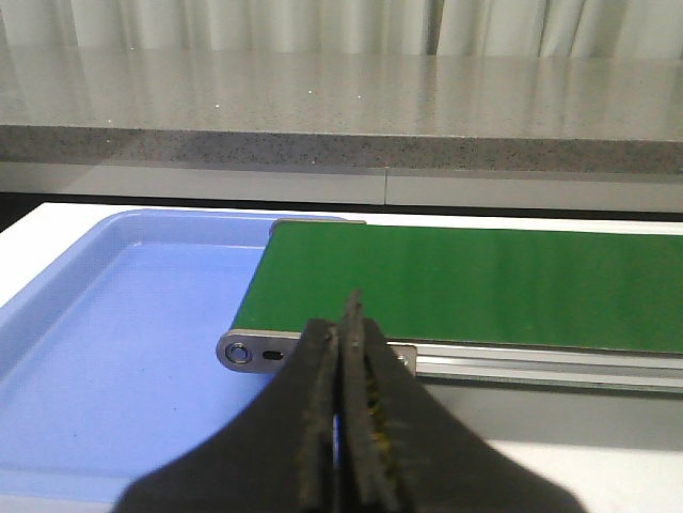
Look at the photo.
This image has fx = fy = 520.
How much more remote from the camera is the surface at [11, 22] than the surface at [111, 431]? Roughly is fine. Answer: Approximately 807 millimeters.
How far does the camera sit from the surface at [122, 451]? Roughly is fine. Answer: Depth: 311 millimeters.
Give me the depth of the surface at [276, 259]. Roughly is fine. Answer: 384 millimeters from the camera.
